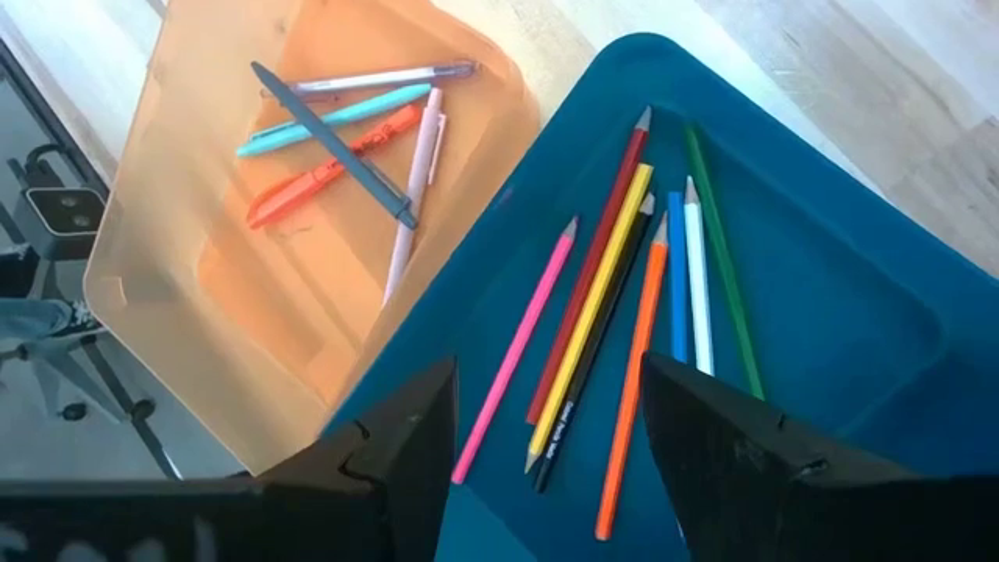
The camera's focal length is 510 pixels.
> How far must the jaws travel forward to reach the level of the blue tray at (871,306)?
Roughly 10.4cm ahead of the tips.
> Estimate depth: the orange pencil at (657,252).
Roughly 23.8cm from the viewpoint.
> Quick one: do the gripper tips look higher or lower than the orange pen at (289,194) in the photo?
The gripper tips are lower in the photo.
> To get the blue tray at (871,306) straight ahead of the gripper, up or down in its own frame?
Move the gripper down.
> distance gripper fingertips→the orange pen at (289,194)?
It measures 26.3cm.
